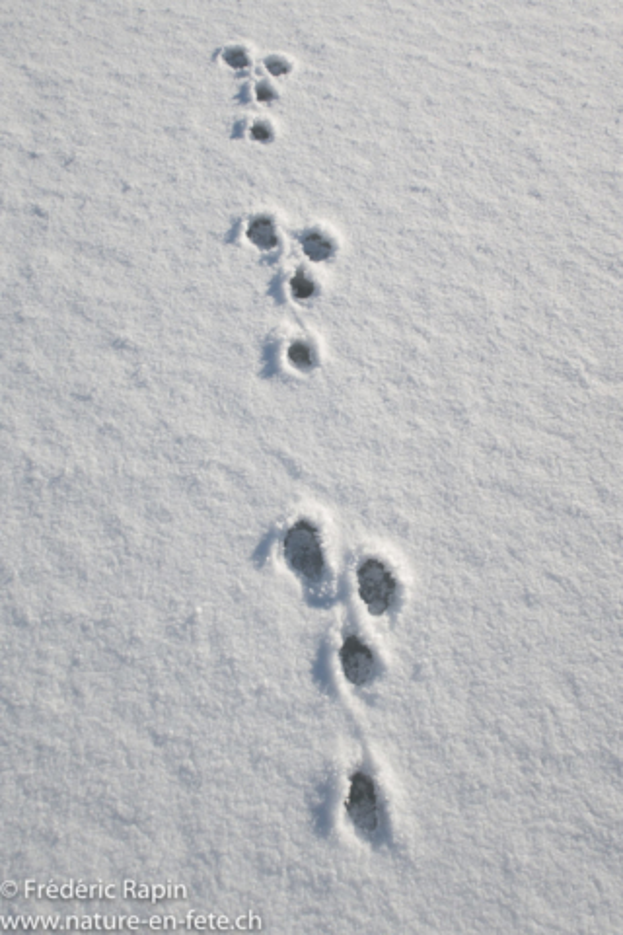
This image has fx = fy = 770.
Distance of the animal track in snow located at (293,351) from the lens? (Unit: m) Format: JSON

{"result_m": 0.887}

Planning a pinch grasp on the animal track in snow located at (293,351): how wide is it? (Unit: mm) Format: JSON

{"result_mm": 66}

